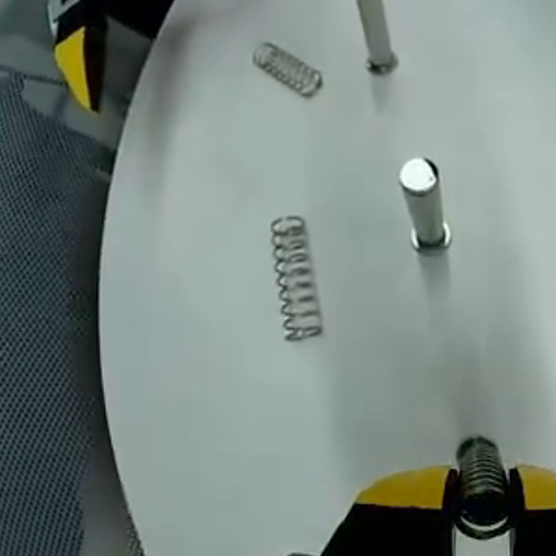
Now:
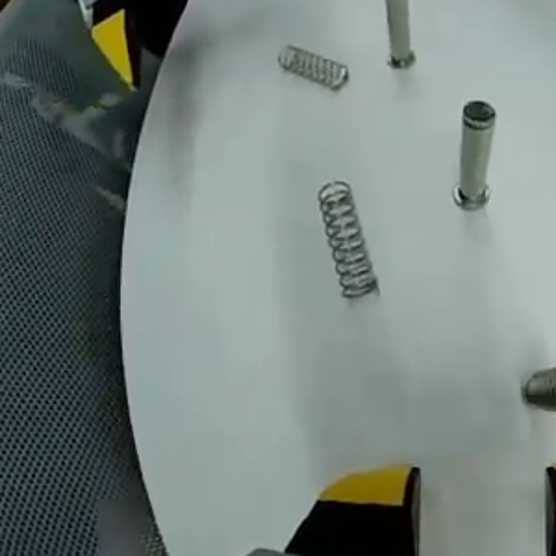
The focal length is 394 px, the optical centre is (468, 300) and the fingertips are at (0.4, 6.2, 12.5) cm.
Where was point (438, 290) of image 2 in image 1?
[384, 341]
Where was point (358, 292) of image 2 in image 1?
[304, 335]
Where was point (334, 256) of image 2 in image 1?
[281, 296]
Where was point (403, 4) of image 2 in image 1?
[378, 7]
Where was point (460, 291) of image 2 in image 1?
[407, 345]
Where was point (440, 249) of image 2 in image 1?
[392, 295]
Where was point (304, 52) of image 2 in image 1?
[280, 51]
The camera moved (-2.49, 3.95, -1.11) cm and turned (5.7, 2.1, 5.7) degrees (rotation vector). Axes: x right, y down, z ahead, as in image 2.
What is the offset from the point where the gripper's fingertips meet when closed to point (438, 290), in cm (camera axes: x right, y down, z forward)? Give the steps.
Same point in image 1: (384, 341)
Lens distortion: small
With the camera's turn undone = (384, 341) rotated by (-5.7, -2.1, -5.7) degrees = (374, 391)
Shift in y = 391 - 290 = 101 px
Pixels from centre = 391 - 300 = 91 px
Depth = (focal length * move down - pixels from centre * move ahead) / shift = (394 * 3.95 - 91 * (-1.11)) / 101 = (1556.3 - (-101.01)) / 101 = 1657.31 / 101 = 16.4 cm
Right of the camera = (x - centre x) * depth / focal length = (438 - 468) * 16.4 / 394 = -1.2 cm
Down from the camera = (y - centre y) * depth / focal length = (290 - 300) * 16.4 / 394 = -0.4 cm
From the fingertips = (right, down, depth) - fingertips = (-1.2, -0.4, 16.4) - (0.4, 6.2, 12.5) = (-1.6, -6.6, 3.9) cm
If I closed now, would that point be between the fingertips? no
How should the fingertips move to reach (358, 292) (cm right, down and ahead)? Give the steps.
Same point in image 1: (304, 335)
Lens distortion: small
With the camera's turn undone = (304, 335) rotated by (-5.7, -2.1, -5.7) degrees = (290, 393)
Shift in y = 393 - 292 = 101 px
Pixels from centre = 393 - 300 = 93 px
Depth = (focal length * move down - pixels from centre * move ahead) / shift = (394 * 3.95 - 93 * (-1.11)) / 101 = (1556.3 - (-103.23)) / 101 = 1659.53 / 101 = 16.4 cm
Right of the camera = (x - centre x) * depth / focal length = (358 - 468) * 16.4 / 394 = -4.6 cm
Down from the camera = (y - centre y) * depth / focal length = (292 - 300) * 16.4 / 394 = -0.3 cm
From the fingertips = (right, down, depth) - fingertips = (-4.6, -0.3, 16.4) - (0.4, 6.2, 12.5) = (-5.0, -6.5, 3.9) cm
If I closed now, would that point be between the fingertips? no
